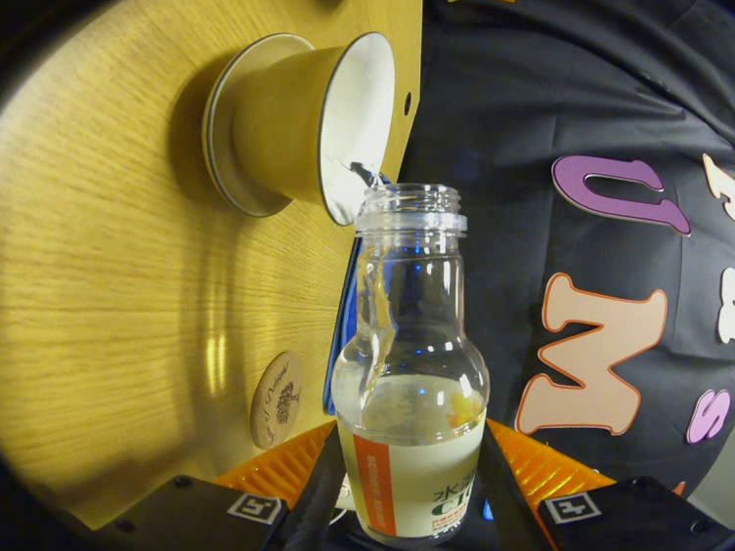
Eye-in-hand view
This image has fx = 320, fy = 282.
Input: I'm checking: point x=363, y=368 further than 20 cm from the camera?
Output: no
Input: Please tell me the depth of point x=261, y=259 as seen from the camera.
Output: Approximately 8.2 in.
